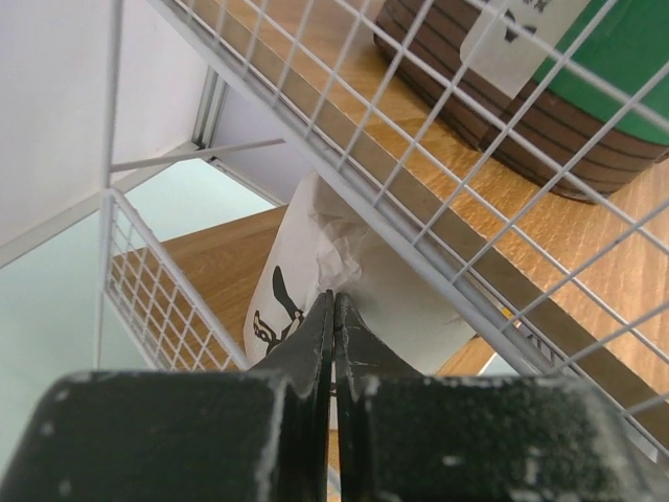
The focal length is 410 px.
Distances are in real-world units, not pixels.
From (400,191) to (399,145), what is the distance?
12mm

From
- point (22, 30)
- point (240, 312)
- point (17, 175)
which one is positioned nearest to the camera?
point (240, 312)

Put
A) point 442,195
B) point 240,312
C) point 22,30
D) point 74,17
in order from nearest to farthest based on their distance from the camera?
point 442,195 < point 240,312 < point 22,30 < point 74,17

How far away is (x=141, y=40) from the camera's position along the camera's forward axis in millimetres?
499

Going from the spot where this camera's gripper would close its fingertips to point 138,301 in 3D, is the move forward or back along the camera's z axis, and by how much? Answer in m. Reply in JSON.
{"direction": "forward", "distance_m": 0.077}

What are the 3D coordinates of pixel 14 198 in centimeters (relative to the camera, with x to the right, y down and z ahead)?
(-36.4, -6.3, 45.4)

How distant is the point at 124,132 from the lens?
0.57 metres

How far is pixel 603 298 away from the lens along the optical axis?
0.09 m

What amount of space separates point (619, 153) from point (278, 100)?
0.307 feet

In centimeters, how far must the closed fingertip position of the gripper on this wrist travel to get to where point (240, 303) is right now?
11.4

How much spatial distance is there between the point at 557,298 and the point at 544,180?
49 mm

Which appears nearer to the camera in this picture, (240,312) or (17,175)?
(240,312)

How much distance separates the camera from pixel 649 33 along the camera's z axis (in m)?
0.09

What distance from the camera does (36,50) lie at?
384 millimetres

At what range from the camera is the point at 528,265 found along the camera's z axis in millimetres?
84

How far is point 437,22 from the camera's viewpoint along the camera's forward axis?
0.11 meters

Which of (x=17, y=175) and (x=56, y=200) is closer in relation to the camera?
(x=17, y=175)

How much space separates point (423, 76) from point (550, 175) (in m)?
0.05

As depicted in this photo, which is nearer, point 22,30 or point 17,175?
point 22,30

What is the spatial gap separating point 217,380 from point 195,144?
793 millimetres

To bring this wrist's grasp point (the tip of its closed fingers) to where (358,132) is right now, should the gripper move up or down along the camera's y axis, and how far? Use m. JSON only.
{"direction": "up", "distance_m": 0.046}

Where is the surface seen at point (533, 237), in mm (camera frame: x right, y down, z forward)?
(45, -4, 94)

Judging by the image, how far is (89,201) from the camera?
0.56 metres

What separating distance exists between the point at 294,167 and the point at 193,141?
0.19 metres

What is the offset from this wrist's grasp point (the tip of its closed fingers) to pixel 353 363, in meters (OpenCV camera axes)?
(0.005, 0.005, -0.065)

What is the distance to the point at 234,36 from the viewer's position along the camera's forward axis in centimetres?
10.8

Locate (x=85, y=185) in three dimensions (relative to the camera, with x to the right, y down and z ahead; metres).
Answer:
(-0.344, -0.093, 0.551)
